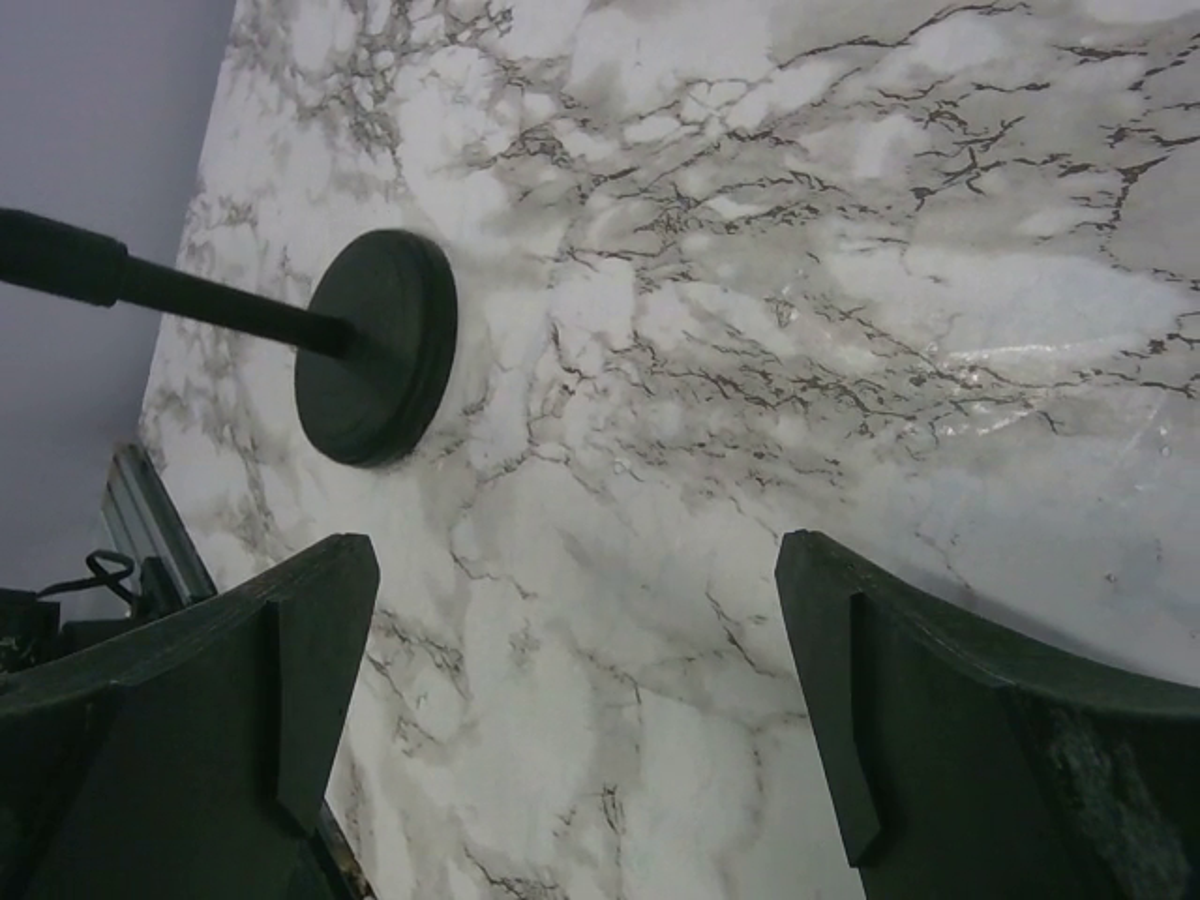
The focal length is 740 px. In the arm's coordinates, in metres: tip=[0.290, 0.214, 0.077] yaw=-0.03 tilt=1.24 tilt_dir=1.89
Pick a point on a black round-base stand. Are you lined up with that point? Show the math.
Black round-base stand: at (368, 402)
Going straight down, the gripper lands at: (752, 565)
Offset right in the picture: about -0.178 m
Offset up in the picture: about 0.080 m
Picture right, in the arm's axes = (cos(yaw), sin(yaw)) = (cos(-0.03), sin(-0.03)) = (1.000, -0.030)
Picture up, in the arm's axes = (-sin(yaw), cos(yaw)) = (0.030, 1.000)
Move = offset right * picture right + offset up * picture up = -0.178 * (1.000, -0.030) + 0.080 * (0.030, 1.000) = (-0.176, 0.085) m
Target = tip + move = (0.290, 0.214) + (-0.176, 0.085) = (0.114, 0.299) m
Length of the move = sqrt((-0.176)^2 + 0.085^2) = 0.195 m
Lined up (within 0.02 m)? 0.195 >= 0.02, so no
